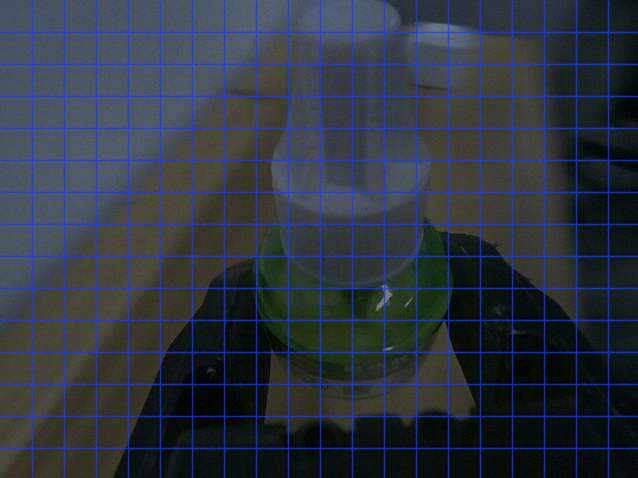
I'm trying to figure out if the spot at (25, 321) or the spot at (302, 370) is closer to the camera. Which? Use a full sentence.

Of the spot at (25, 321) and the spot at (302, 370), the one in front from the camera's view is the spot at (302, 370).

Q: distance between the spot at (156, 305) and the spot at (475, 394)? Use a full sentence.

In the real scene, the spot at (156, 305) and the spot at (475, 394) are separated by 212 millimeters, point to point.

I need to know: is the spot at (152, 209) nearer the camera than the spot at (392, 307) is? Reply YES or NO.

NO

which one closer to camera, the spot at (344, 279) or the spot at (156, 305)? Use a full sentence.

Between the spot at (156, 305) and the spot at (344, 279), the nearer to the camera turns out to be the spot at (344, 279).

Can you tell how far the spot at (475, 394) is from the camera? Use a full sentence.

Looking through the camera, the spot at (475, 394) is about 75 millimeters away.

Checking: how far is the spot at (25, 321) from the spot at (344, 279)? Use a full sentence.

The straight-line distance between the spot at (25, 321) and the spot at (344, 279) is 246 millimeters.

